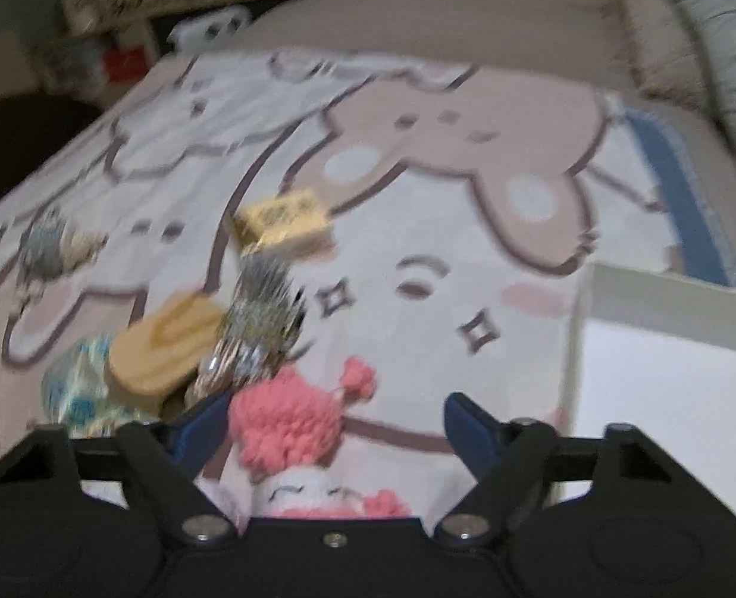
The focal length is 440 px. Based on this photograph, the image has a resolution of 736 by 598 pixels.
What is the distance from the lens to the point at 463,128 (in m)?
0.44

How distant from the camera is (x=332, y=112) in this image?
479mm

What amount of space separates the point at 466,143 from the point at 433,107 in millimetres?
83

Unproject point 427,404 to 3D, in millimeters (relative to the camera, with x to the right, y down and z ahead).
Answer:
(35, 62, 253)

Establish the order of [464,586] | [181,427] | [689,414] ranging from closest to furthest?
1. [464,586]
2. [181,427]
3. [689,414]

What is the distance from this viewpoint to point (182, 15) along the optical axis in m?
1.09

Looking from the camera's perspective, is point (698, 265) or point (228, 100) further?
point (228, 100)

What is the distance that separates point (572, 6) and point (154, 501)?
3.667ft

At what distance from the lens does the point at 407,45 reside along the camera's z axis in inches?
25.01

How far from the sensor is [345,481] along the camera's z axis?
0.736ft

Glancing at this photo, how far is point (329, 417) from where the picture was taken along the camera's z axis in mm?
221

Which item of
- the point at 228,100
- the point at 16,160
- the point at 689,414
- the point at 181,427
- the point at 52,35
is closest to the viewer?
the point at 181,427

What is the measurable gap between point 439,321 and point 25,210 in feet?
1.53

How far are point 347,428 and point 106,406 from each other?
0.485 ft

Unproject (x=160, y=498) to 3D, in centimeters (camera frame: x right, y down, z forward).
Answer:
(-3.2, 3.2, 5.9)

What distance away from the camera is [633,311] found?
25.3 centimetres

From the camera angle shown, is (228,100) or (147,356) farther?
(228,100)

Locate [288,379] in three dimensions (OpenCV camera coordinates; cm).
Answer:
(-4.1, 4.2, 22.4)

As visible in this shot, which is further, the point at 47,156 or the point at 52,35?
the point at 52,35

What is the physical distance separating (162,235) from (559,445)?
365 millimetres

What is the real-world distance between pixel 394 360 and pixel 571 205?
0.21 meters

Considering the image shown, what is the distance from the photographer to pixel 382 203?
371 mm

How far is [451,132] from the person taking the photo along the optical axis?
44.0 cm
